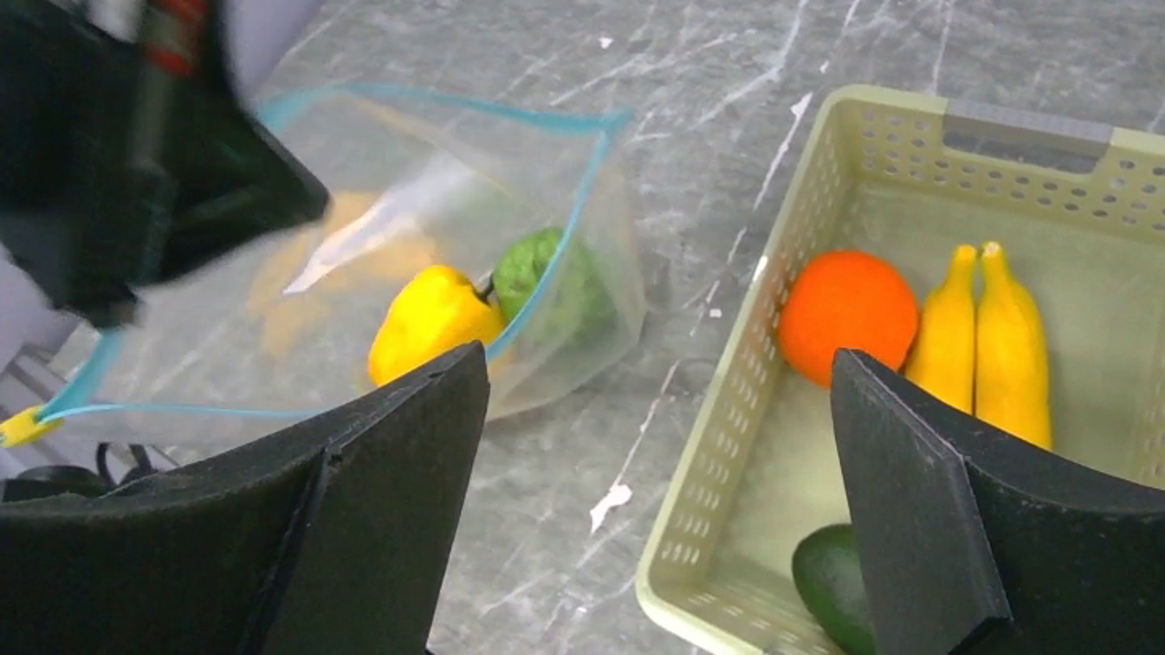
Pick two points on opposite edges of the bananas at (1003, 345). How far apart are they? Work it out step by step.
Real span ≈ 3.4 cm
Endpoints: (976, 345), (1046, 345)
Apparent span = 1046 − 976 = 70 px
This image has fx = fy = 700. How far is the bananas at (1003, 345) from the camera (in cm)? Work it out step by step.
Distance = focal length × real span / apparent span = 700 × 3.4 / 70 = 34.0 cm
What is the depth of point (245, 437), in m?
0.503
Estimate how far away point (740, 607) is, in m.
0.366
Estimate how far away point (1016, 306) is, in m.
0.356
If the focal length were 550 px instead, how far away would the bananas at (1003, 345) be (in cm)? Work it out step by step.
Distance = focal length × real span / apparent span = 550 × 3.4 / 70 = 26.7 cm
